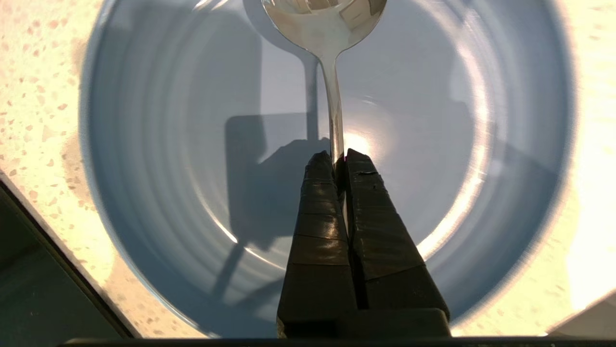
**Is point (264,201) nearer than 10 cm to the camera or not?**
No.

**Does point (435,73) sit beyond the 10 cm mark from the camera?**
Yes.

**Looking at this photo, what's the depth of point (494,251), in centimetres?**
Seen from the camera, point (494,251) lies at a depth of 14.8 cm.

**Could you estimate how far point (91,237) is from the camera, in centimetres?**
Point (91,237) lies at roughly 14.7 cm from the camera.

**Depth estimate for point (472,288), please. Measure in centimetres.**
Point (472,288) sits 14.5 cm from the camera.

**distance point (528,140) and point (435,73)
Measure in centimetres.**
The estimated distance from point (435,73) to point (528,140) is 5.3 cm.

